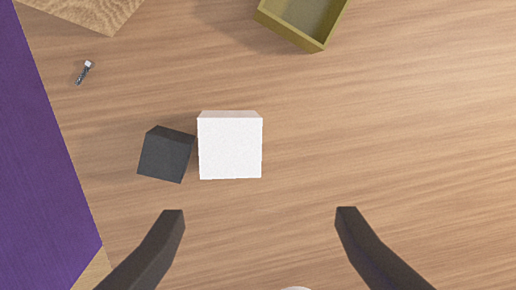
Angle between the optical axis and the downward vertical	17 deg
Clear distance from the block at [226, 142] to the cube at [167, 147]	0.3 inches
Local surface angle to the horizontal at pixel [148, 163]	0 deg
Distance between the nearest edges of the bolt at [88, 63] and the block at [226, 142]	4.4 inches
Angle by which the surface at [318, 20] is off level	0 deg
